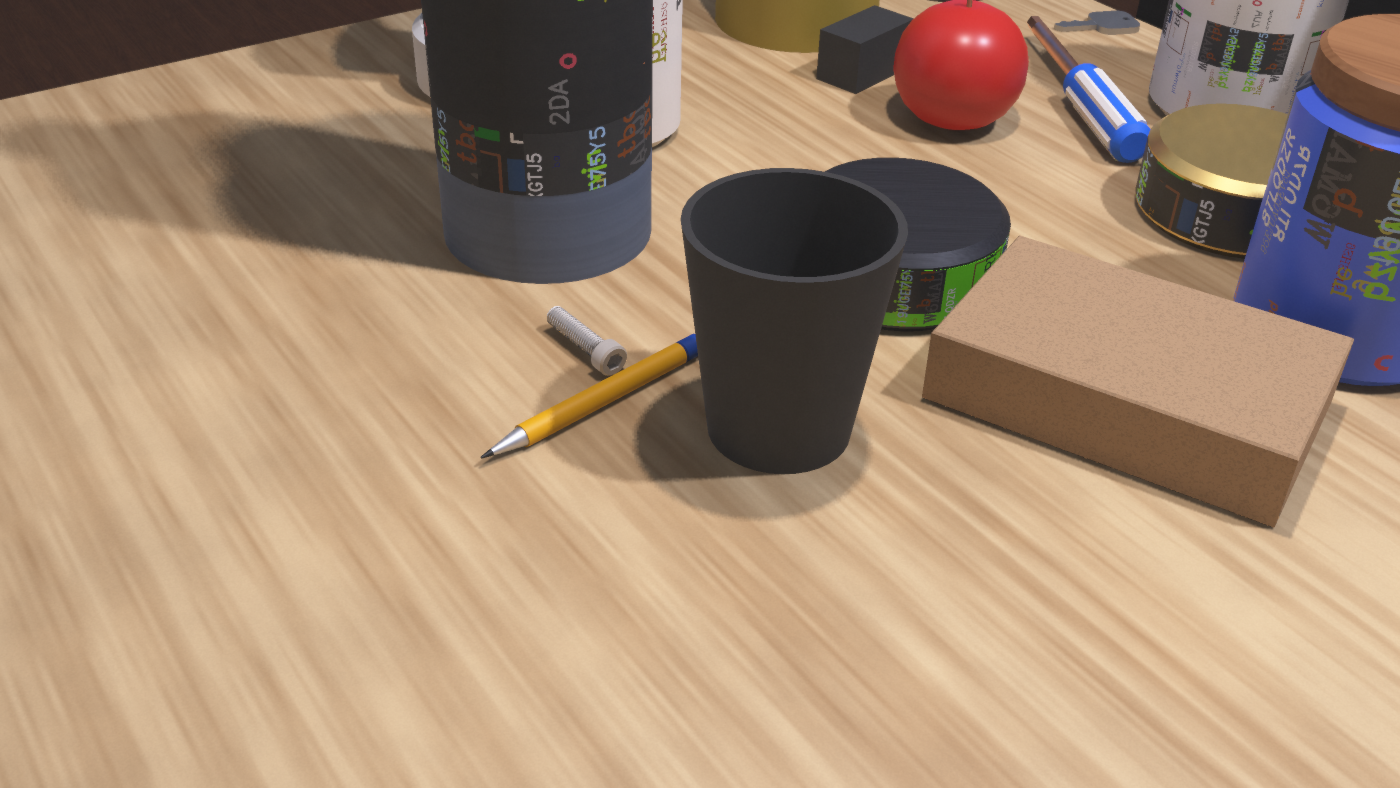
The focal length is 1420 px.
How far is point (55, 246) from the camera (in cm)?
58.5
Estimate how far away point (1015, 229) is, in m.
0.615
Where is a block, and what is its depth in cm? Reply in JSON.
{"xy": [860, 49], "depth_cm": 70.6}
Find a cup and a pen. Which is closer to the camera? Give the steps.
Cup: at (788, 328), depth: about 43.4 cm
Pen: at (596, 396), depth: about 50.0 cm
Compare the depths: 43.4 < 50.0
Closer to the camera: cup
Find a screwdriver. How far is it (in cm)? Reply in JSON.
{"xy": [1097, 100], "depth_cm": 67.7}
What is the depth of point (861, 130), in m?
0.688
